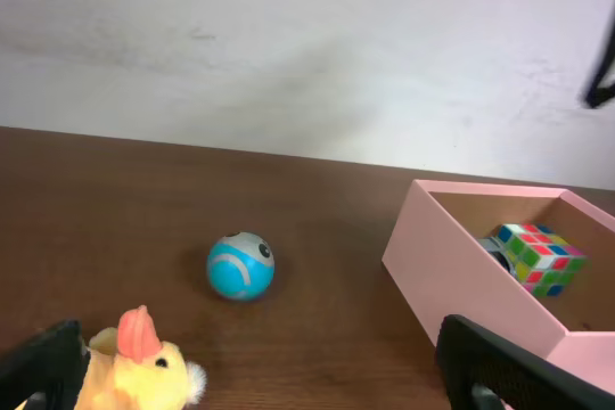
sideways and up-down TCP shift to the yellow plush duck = left: 3 in / down: 4 in
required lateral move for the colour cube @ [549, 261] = right
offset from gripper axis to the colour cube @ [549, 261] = right: 11 in / down: 5 in
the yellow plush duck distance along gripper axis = 3 in
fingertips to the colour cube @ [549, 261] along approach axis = 9 in
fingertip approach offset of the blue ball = 7 in
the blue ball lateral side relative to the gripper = left
